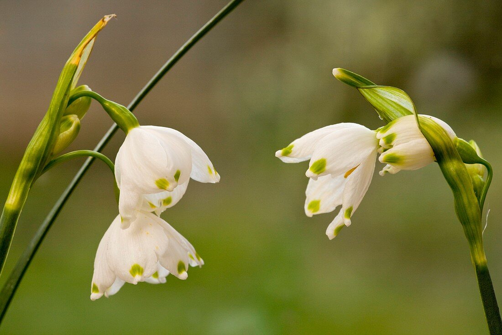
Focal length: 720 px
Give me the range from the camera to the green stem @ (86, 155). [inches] 5.5 inches
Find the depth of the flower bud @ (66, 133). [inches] 5.5 inches
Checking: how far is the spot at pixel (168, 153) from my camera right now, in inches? 5.3 inches
